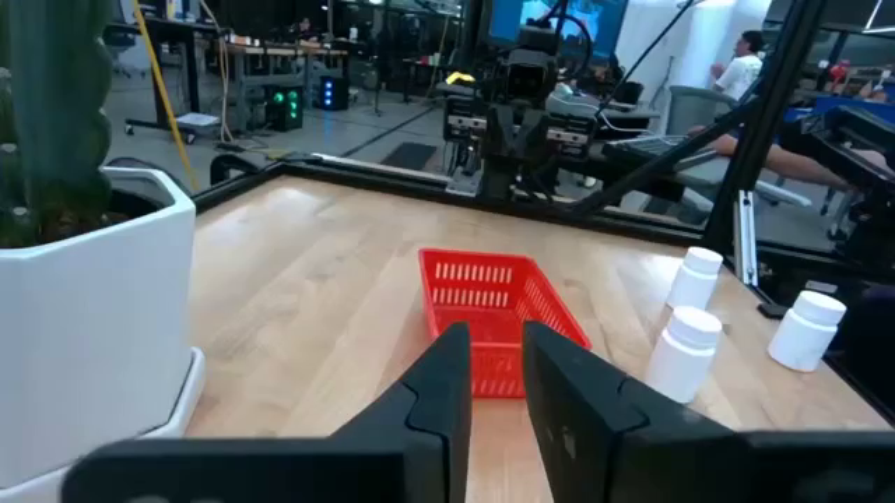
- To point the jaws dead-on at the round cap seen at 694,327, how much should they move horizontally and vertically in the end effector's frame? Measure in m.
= 0.173 right; 0.112 down
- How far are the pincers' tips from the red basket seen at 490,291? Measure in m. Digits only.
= 0.323
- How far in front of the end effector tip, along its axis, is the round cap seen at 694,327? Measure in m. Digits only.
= 0.205
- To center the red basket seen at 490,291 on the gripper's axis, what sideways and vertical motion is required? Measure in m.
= 0.026 right; 0.124 down
